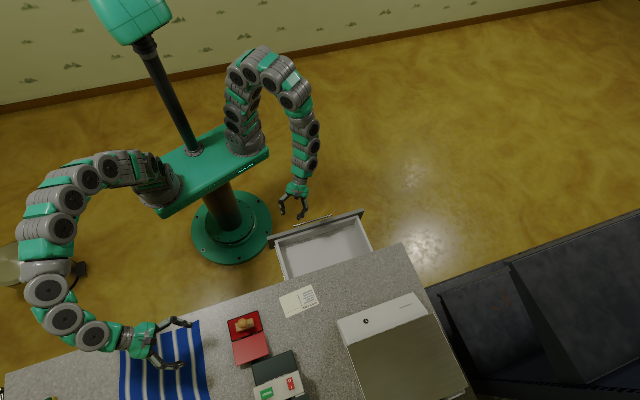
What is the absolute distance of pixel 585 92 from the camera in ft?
10.090

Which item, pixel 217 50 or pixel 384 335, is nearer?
pixel 384 335

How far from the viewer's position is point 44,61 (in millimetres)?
2328

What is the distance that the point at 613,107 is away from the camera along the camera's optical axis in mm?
3008

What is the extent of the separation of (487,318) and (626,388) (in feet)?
2.276

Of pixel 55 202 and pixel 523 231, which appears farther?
pixel 523 231

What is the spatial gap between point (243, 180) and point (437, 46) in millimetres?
2379

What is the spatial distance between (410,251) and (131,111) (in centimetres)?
245.0

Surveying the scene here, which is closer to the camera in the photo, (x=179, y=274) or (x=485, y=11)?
(x=179, y=274)

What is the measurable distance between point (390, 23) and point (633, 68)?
8.308 ft

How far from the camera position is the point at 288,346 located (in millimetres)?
1103

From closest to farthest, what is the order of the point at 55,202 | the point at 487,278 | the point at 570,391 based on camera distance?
the point at 55,202, the point at 570,391, the point at 487,278

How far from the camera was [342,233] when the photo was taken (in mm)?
1616

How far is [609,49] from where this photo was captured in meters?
3.392

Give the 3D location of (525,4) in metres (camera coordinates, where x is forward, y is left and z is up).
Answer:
(3.455, -2.189, 2.083)

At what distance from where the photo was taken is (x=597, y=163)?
2698 mm

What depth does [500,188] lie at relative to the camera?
8.292ft

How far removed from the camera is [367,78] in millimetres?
2980

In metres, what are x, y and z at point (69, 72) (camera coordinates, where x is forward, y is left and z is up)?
(2.455, 1.897, 0.965)

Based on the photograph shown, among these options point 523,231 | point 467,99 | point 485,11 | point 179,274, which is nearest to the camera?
point 179,274

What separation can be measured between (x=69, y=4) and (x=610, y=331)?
3144 mm

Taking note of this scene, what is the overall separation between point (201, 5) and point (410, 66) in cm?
187.7

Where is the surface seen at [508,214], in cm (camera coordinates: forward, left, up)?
(242.7, -141.1, -10.9)
